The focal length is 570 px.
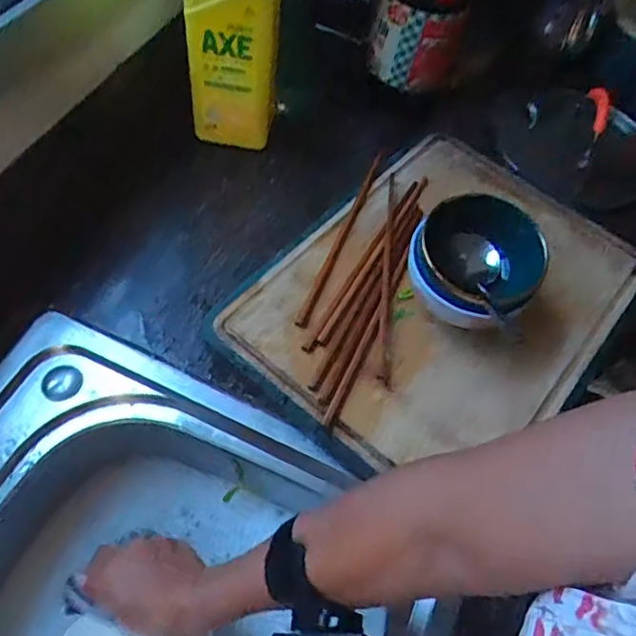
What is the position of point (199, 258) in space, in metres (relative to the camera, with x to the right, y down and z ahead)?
(-0.122, -0.061, 0.593)

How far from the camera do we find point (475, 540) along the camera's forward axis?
0.990 ft

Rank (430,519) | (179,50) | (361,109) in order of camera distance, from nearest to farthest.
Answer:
(430,519) → (179,50) → (361,109)

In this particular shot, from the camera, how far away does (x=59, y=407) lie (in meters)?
0.50

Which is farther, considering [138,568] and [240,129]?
[240,129]

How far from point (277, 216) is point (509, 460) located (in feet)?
1.34

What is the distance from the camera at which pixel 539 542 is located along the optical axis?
0.909 feet

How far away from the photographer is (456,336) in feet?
1.68

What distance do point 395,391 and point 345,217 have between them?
196mm

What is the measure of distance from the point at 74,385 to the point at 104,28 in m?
0.34

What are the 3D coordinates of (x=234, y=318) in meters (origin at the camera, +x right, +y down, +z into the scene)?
(-0.076, 0.000, 0.520)

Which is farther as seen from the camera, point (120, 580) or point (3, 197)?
point (3, 197)

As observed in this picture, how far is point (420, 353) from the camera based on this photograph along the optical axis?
0.51 metres

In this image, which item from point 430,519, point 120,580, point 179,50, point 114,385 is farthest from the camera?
point 179,50

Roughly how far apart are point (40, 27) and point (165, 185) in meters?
0.18

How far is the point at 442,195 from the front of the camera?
2.128ft

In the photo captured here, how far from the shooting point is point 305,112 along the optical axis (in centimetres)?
69.6

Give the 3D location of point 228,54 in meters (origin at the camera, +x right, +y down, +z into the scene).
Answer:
(-0.086, -0.253, 0.552)

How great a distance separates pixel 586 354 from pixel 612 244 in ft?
0.54

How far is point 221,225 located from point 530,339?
1.088 feet

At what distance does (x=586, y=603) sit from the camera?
0.805ft

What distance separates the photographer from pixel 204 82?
58.7 centimetres

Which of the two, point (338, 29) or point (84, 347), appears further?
point (338, 29)
